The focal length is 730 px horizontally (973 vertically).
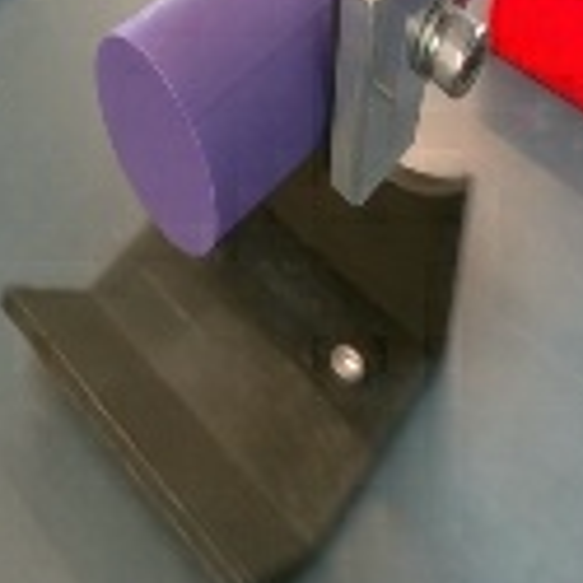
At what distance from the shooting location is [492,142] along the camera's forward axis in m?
0.32

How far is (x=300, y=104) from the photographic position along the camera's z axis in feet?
0.43

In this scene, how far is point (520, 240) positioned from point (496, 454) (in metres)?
0.07

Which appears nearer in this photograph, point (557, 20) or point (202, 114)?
point (202, 114)

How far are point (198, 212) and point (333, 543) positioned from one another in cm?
14.2

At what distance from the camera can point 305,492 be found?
0.25m

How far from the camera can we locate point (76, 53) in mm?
361

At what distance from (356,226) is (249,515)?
83mm

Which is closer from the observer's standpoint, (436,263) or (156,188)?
(156,188)

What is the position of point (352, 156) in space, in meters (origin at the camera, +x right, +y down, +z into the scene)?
(0.011, -0.019, 0.135)

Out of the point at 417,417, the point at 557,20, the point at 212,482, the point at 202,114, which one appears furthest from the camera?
the point at 557,20

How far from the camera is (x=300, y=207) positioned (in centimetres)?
28.0

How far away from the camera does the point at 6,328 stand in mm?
290

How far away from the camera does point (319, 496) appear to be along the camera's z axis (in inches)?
9.66

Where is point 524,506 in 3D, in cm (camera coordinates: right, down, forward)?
(7.7, 5.3, 24.7)

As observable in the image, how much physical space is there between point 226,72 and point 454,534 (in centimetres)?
16.5

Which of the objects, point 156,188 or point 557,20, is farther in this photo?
point 557,20

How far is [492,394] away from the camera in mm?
265

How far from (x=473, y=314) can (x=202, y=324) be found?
0.336ft

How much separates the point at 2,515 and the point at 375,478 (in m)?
0.13

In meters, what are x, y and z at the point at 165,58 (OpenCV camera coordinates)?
(-0.021, -0.029, 0.118)

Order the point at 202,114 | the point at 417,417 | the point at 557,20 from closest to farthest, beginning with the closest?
the point at 202,114, the point at 417,417, the point at 557,20

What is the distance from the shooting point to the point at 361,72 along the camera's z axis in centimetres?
12.2
